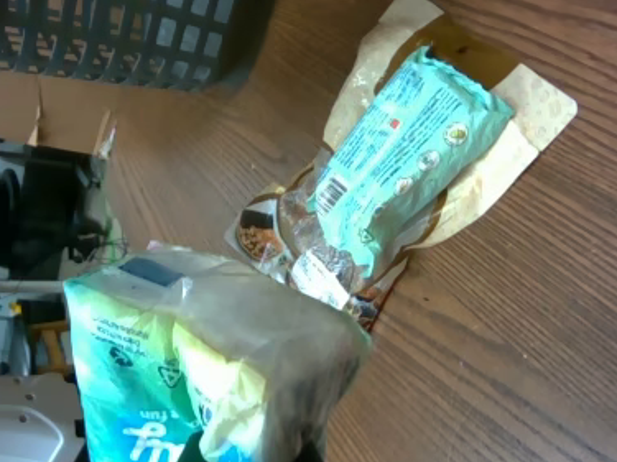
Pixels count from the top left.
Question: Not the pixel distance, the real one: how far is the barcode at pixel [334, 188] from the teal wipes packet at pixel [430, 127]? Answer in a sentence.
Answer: The straight-line distance between the barcode at pixel [334, 188] and the teal wipes packet at pixel [430, 127] is 0.07 m.

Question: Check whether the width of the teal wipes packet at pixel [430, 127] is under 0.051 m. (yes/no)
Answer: No.

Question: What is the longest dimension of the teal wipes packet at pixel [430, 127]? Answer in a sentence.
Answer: The real-world length of the teal wipes packet at pixel [430, 127] comes to approximately 0.12 m.

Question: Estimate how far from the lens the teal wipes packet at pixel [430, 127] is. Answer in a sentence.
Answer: The distance from the camera to the teal wipes packet at pixel [430, 127] is 0.29 m.

